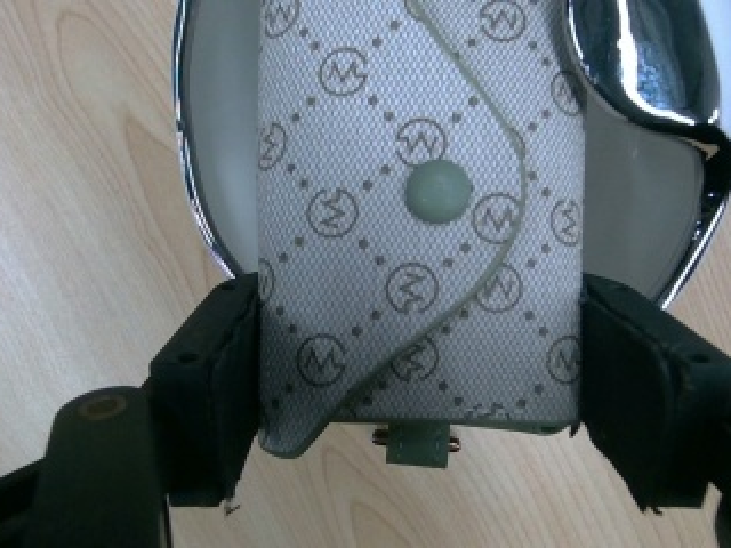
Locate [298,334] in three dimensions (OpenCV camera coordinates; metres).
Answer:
(-0.011, 0.009, 0.078)

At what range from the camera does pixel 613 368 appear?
0.07 metres

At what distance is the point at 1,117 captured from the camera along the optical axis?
18.4cm

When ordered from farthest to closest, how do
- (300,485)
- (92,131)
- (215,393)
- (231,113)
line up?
1. (300,485)
2. (92,131)
3. (231,113)
4. (215,393)

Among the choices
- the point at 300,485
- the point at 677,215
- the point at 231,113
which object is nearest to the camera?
the point at 677,215

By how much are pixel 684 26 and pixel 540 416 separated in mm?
69

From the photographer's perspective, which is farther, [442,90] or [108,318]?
[108,318]

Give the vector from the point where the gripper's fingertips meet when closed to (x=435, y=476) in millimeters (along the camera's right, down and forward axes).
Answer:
(19, 82, 105)

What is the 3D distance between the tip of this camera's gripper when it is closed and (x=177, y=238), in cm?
12.0

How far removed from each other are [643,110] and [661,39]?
0.038 ft

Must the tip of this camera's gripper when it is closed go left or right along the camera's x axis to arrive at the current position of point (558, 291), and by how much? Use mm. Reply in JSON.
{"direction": "right", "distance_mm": 19}

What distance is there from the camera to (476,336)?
3.01 inches

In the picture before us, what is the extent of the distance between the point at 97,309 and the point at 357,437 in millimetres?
117

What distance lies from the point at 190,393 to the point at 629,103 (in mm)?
84

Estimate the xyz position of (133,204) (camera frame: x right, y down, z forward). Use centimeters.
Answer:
(-8.9, -2.7, 19.2)

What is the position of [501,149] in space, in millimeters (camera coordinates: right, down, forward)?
(21, -19, 75)

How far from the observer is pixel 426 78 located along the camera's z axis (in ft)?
0.24

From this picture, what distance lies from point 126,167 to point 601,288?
0.17 m

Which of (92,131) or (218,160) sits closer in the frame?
(218,160)

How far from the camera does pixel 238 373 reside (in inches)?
2.91

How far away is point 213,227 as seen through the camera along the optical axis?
0.417ft

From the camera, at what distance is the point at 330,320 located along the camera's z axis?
0.08 m

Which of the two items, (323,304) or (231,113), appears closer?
(323,304)

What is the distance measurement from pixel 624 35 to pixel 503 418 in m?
0.07

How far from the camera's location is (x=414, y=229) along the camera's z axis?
7.5cm

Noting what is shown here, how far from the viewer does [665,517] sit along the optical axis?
22.9 centimetres

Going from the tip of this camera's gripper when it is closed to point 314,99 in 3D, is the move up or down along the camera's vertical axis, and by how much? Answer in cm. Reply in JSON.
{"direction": "up", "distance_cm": 3.3}
